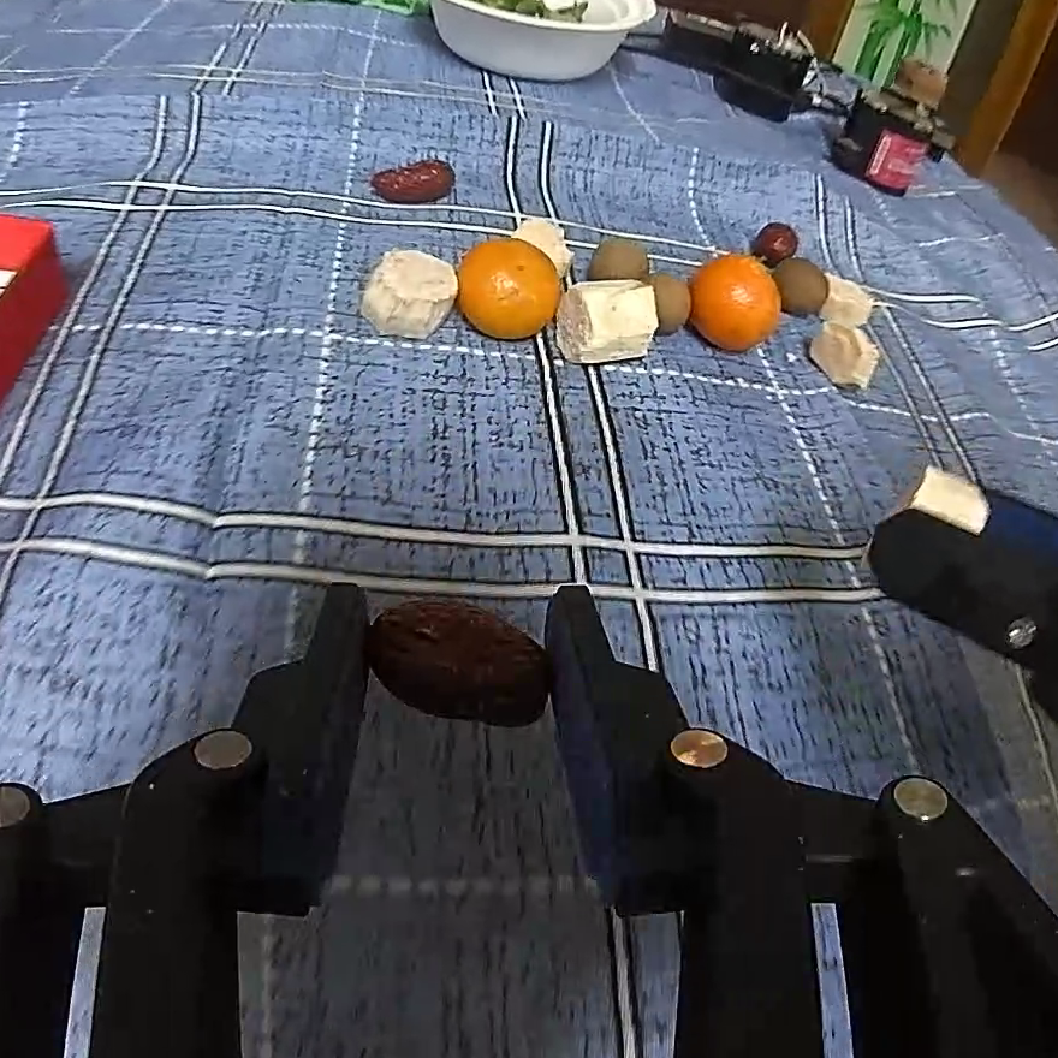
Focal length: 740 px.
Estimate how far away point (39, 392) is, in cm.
19.3
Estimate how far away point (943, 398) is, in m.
0.255
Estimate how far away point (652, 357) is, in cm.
24.2
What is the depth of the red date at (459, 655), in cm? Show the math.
Real size ~ 1.9 cm
Edges: (449, 719), (468, 602)
Size in pixels = sqrt((468 - 449)**2 + (719 - 602)**2) = 119 px
Distance = focal length * real size / size in pixels = 740 * 1.9 / 119 = 11.8 cm
